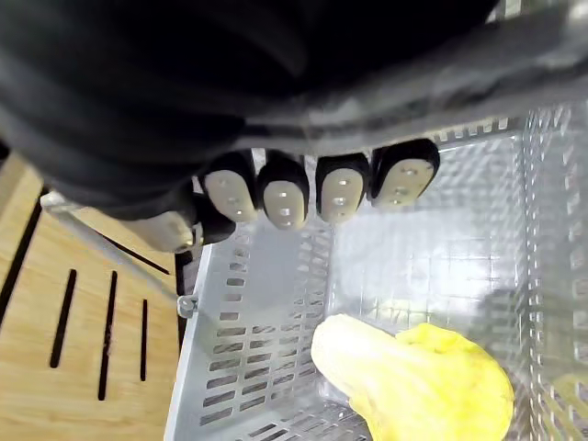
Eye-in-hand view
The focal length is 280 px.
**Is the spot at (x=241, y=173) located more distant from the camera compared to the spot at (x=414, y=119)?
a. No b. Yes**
b.

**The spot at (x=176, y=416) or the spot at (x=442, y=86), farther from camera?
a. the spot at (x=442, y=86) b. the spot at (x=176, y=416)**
b.

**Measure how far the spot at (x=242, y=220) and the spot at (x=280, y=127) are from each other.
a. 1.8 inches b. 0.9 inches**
a.

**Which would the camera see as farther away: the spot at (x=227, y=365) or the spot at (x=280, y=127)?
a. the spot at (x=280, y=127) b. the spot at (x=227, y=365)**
b.

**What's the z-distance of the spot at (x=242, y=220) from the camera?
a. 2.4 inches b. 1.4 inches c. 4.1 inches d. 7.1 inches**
c.

